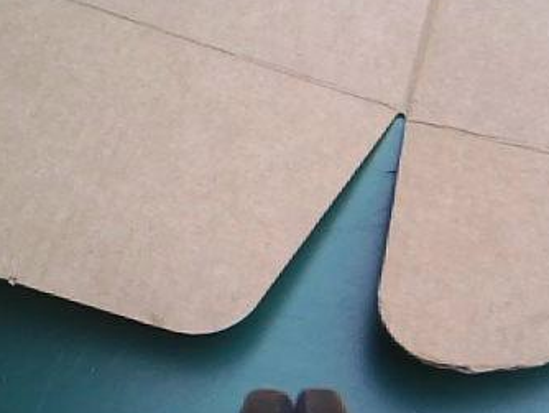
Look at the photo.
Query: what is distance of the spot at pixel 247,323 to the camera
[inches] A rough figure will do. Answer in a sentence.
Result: In camera coordinates, the spot at pixel 247,323 has a depth of 9 in.
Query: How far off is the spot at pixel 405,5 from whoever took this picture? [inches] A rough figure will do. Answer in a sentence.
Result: Seen from the camera, the spot at pixel 405,5 lies at a depth of 11 in.
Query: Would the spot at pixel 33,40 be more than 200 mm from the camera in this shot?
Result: Yes.
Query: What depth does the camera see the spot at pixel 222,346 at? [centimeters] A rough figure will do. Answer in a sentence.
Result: In camera coordinates, the spot at pixel 222,346 has a depth of 23 cm.
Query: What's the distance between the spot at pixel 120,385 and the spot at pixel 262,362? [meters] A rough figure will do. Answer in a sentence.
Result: The distance separating the spot at pixel 120,385 and the spot at pixel 262,362 is roughly 0.04 m.
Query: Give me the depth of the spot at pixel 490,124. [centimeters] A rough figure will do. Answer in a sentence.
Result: The z-distance from the camera to the spot at pixel 490,124 is 26 cm.
